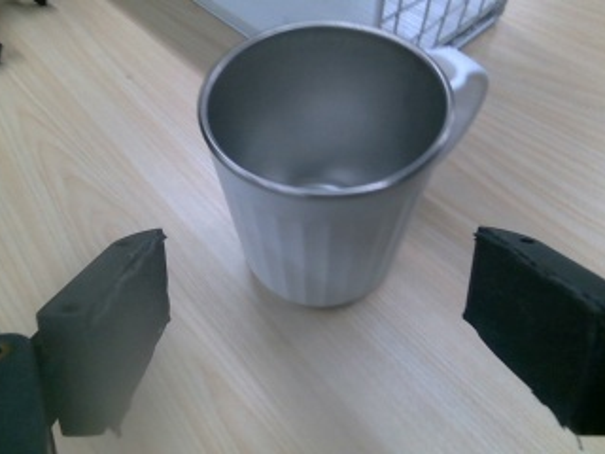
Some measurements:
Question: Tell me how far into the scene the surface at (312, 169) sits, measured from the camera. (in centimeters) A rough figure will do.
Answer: The surface at (312, 169) sits about 22 centimeters away.

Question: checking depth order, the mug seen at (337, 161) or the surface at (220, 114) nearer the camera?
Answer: Should be the surface at (220, 114).

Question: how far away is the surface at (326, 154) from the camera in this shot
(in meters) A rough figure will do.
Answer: Somewhere near 0.21 meters.

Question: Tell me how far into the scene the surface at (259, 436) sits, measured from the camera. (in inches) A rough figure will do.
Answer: Its depth is about 7 inches.

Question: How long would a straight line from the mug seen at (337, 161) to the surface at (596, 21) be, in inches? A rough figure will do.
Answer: About 10 inches, straight-line.

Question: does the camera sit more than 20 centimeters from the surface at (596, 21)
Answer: yep

